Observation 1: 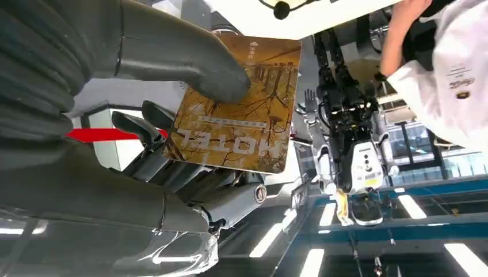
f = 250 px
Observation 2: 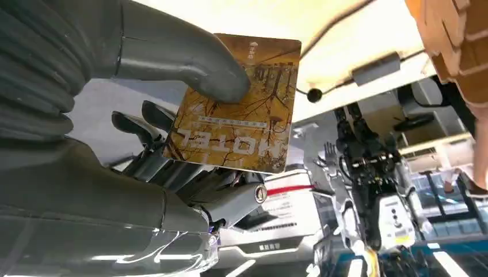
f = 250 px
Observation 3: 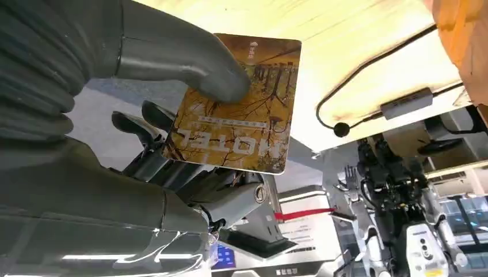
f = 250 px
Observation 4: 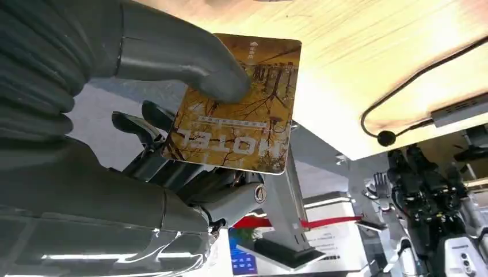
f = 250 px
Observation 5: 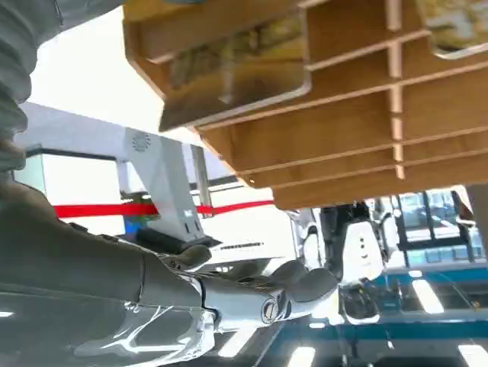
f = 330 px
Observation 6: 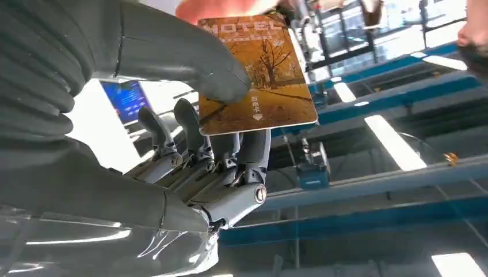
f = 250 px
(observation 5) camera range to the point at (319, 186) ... 0.25 meters
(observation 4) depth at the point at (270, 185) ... 1.41 meters
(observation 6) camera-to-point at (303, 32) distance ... 2.03 meters
